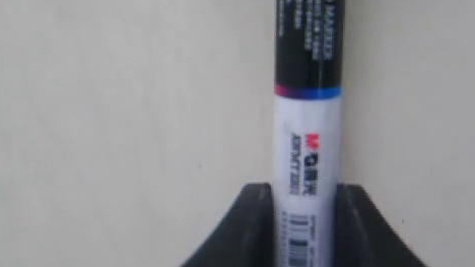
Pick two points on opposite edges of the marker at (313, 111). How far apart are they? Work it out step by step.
Actual size: about 1.4 cm
Edge pixels: (275, 110), (340, 112)
Apparent size = sqrt((340 - 275)^2 + (112 - 110)^2) = 65 px
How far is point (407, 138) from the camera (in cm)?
12.6
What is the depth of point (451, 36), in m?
0.117
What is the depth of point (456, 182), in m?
0.127
